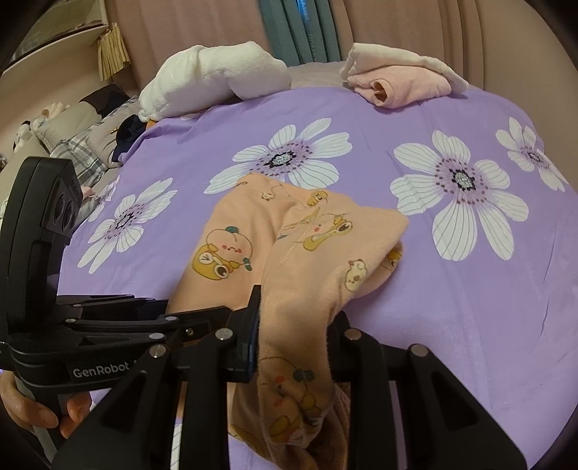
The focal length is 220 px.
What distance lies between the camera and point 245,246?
0.18 meters

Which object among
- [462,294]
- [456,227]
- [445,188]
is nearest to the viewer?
[462,294]

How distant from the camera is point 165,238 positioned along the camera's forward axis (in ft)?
0.93

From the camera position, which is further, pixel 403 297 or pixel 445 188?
pixel 445 188

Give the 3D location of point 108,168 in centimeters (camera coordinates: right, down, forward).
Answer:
(-83.7, -31.6, 73.9)

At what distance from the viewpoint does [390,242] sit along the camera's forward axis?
0.11 meters

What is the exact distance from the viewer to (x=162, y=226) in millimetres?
307

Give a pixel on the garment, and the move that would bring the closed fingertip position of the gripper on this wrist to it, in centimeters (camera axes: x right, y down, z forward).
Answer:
(253, 235), offset (-3.1, -3.7, 5.5)

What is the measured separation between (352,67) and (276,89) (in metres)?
0.20

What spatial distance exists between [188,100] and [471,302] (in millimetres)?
681

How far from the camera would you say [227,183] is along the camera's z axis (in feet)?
1.15

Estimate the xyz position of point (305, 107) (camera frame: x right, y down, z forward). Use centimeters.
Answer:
(3.6, -28.5, 43.3)

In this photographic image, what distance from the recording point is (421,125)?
315 mm

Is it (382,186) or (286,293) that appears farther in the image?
(382,186)

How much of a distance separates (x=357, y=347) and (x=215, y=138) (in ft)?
1.74

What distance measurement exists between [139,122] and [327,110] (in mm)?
650

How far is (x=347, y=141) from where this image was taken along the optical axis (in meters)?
0.35

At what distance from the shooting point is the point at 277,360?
0.241ft
